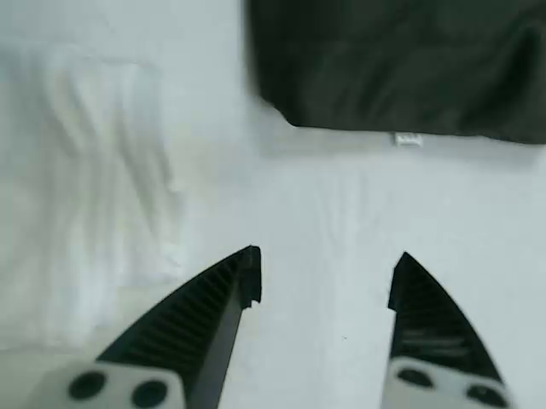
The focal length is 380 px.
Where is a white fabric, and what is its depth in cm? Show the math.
Pixel: (90, 213)
Endpoints: (89, 55), (89, 334)
Size in the image = 334 − 55 = 279 px
Actual size ≈ 14.5 cm
Distance from the camera = focal length × actual size ÷ size in the image = 380 × 14.5 ÷ 279 = 19.7 cm
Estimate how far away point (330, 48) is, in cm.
17.3
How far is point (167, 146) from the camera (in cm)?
20.0
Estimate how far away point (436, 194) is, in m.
0.21
